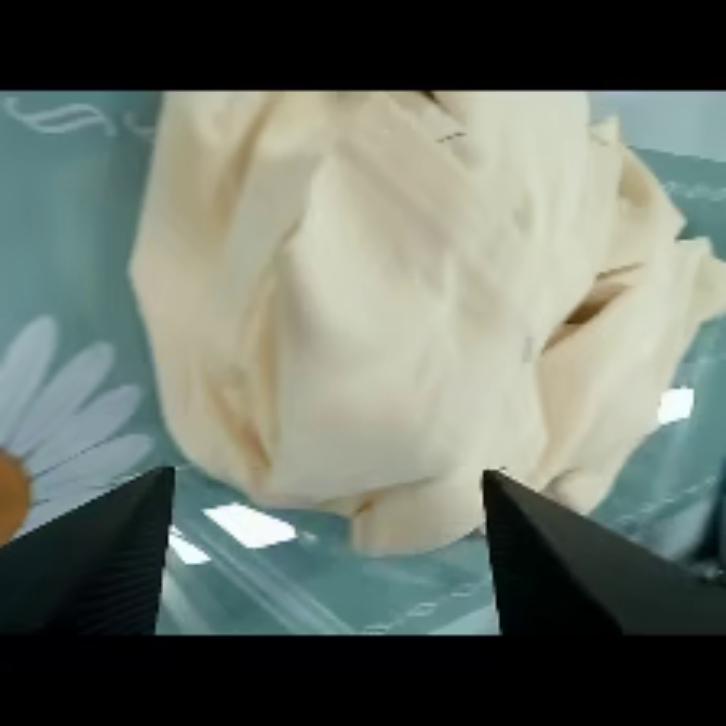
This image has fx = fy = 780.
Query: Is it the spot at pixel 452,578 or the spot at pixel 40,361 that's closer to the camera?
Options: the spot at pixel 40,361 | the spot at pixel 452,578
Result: the spot at pixel 40,361
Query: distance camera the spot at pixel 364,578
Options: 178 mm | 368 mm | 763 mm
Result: 368 mm
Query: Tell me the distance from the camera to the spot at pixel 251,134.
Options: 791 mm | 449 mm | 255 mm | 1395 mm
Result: 255 mm
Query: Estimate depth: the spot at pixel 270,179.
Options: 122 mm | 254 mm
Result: 254 mm
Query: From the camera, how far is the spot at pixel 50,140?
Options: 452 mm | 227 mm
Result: 227 mm
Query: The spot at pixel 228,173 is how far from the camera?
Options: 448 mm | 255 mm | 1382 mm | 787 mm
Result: 255 mm
